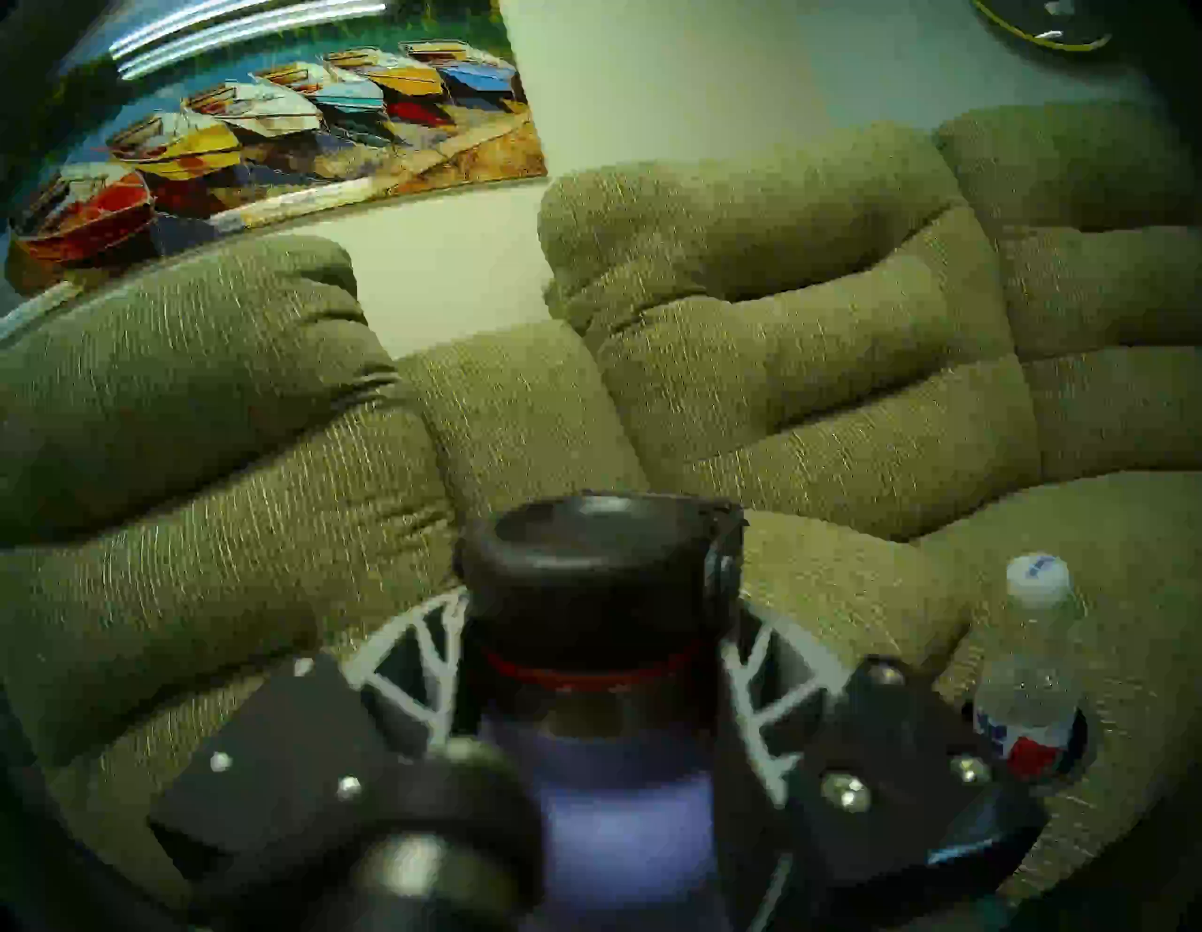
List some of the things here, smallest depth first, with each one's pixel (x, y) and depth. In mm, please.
1. boat painting: [267, 110]; 682 mm
2. boat painting: [342, 90]; 740 mm
3. boat painting: [403, 74]; 786 mm

